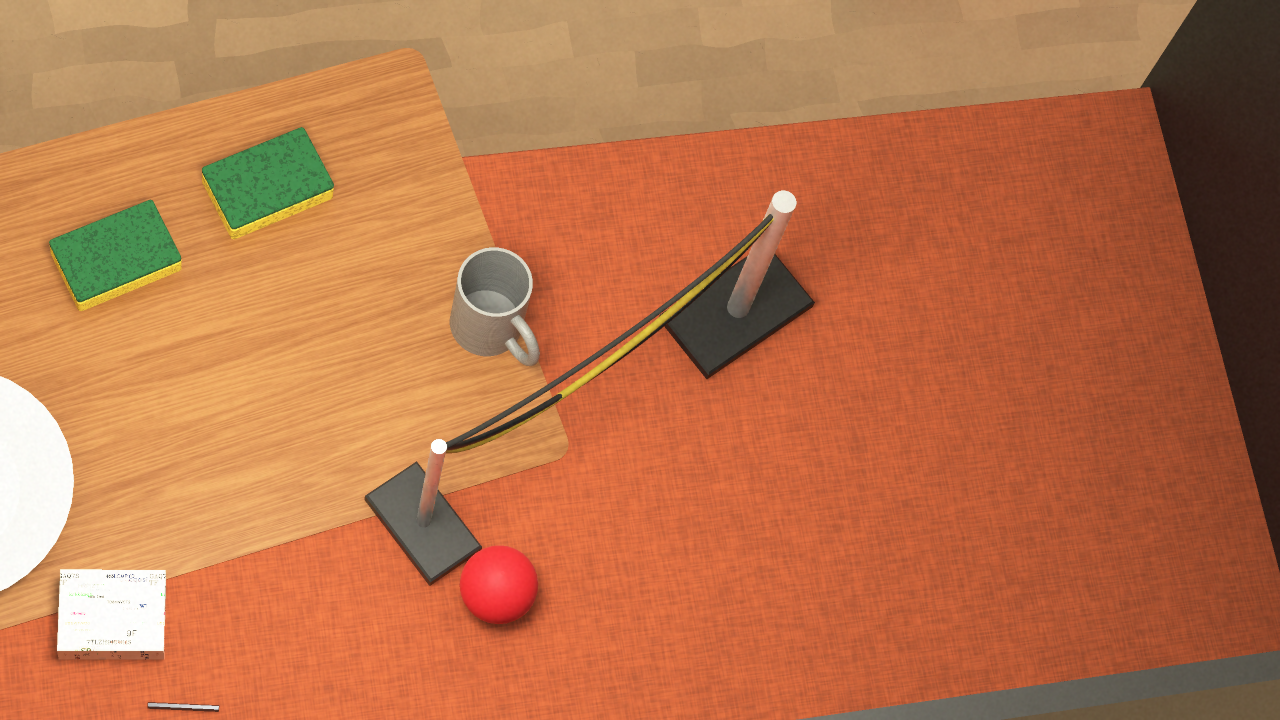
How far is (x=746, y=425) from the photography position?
251.9cm

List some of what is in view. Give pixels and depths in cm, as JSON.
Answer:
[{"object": "ball", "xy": [498, 584], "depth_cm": 236.4}]

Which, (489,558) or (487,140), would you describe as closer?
(489,558)

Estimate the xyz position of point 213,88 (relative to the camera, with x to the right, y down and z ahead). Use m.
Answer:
(-0.516, -0.329, 3.414)

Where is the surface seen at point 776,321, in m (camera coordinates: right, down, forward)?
(0.123, -0.035, 2.542)

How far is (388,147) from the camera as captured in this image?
8.434ft

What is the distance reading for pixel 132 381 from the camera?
2.45 metres

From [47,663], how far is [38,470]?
0.17 meters

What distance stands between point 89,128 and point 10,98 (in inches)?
3.98

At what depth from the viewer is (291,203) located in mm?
2507

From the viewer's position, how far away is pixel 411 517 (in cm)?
242.7

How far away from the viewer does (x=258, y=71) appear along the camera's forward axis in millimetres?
3431

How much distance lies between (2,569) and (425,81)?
59.8 centimetres

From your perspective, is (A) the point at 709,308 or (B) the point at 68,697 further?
(A) the point at 709,308

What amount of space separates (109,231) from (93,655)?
1.250ft

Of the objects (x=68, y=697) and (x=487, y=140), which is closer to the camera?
(x=68, y=697)

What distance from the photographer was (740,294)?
2495 mm

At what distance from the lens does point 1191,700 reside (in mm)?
1957
